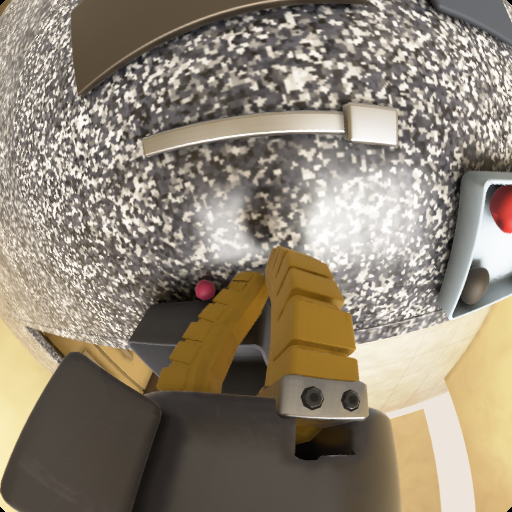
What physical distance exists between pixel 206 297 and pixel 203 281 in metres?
0.014

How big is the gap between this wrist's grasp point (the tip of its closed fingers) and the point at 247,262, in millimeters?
41

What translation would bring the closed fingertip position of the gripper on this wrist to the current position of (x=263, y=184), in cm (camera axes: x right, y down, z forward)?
(-0.7, -6.3, 0.1)

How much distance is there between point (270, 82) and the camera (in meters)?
0.104

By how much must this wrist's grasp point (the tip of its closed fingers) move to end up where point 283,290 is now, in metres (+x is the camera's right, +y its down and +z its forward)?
(-0.003, -0.004, -0.074)

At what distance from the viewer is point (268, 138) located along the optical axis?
0.125 meters

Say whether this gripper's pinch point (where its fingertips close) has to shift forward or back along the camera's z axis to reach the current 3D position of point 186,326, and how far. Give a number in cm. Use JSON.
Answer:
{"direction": "forward", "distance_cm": 2.6}

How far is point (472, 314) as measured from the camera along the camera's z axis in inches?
52.57

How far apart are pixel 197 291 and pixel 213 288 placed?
0.55 inches

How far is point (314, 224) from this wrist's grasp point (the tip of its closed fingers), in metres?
0.050

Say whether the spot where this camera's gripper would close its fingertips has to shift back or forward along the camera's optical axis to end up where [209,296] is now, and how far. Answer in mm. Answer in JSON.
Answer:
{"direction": "forward", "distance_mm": 39}

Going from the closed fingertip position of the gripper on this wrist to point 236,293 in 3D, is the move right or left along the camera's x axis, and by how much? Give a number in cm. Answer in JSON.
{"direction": "left", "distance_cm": 2.3}

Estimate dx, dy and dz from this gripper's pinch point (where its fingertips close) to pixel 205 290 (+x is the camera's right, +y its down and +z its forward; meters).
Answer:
(-0.054, 0.014, 0.035)

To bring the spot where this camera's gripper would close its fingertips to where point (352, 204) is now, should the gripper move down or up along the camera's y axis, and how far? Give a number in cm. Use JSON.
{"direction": "up", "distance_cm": 5.1}

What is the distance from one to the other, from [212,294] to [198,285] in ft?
0.047

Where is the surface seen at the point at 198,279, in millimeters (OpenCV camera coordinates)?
(-52, 21, 190)

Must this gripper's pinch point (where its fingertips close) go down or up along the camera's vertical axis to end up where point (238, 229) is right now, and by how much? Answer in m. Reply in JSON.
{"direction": "up", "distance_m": 0.035}

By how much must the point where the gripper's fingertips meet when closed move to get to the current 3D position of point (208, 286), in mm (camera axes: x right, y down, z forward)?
(-51, 11, 37)

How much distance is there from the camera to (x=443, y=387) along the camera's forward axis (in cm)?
223.6

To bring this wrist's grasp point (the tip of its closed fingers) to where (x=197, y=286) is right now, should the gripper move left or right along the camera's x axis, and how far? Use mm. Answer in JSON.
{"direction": "left", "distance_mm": 61}
